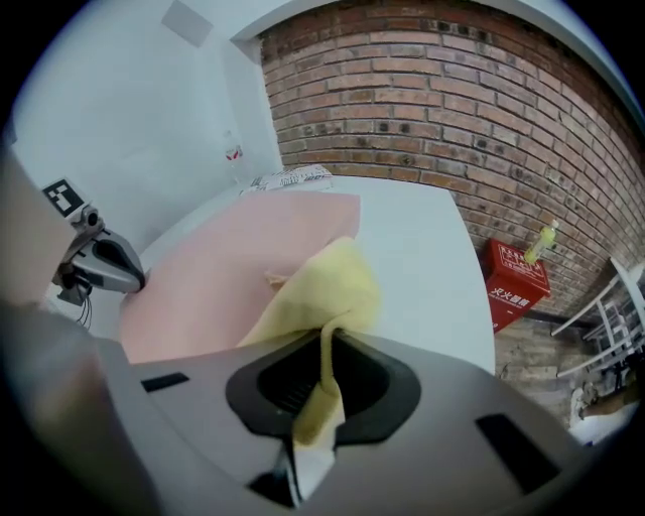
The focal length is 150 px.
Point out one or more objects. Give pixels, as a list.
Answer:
- cloth [323, 297]
- pink sheet [223, 273]
- red crate [519, 273]

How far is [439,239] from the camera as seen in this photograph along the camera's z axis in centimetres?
21.1

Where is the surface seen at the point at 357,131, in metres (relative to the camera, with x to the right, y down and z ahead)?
(0.125, -0.494, 0.494)

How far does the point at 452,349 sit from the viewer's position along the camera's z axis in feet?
0.354

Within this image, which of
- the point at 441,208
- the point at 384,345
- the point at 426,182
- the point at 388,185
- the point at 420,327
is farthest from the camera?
the point at 426,182

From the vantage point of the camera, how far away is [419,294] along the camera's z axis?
15.5 centimetres

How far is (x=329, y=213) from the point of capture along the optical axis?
183 millimetres

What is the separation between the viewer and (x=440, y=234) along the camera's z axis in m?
0.219

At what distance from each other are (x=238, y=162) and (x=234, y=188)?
0.367 ft

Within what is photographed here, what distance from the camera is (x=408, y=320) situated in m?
0.137

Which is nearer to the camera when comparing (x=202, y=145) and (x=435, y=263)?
(x=435, y=263)

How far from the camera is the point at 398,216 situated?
0.868 feet

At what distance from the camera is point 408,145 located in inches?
17.83

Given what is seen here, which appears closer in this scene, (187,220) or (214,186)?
(187,220)

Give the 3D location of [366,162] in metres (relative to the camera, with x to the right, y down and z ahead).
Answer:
(0.171, -0.395, 0.568)

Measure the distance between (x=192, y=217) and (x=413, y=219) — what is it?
0.638 metres

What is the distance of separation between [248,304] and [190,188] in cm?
68.6

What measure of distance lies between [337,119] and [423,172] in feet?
1.326
